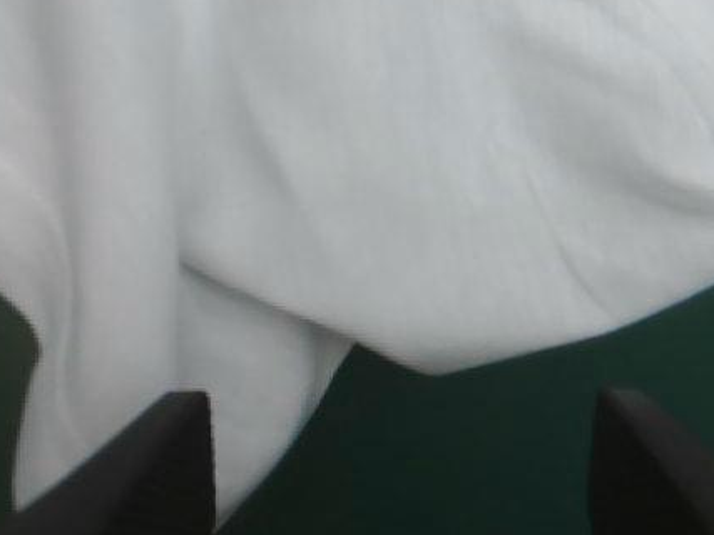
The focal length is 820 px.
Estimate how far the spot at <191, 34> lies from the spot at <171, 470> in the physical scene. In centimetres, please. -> Roughly 8.9 centimetres.
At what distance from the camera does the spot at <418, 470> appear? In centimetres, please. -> Roughly 18.5 centimetres.
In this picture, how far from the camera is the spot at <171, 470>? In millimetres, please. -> Roughly 102 millimetres.
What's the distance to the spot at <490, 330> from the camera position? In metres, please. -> Roughly 0.171 metres.
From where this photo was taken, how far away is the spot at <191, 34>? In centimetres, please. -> Roughly 15.7 centimetres.
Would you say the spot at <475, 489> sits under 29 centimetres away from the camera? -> Yes.
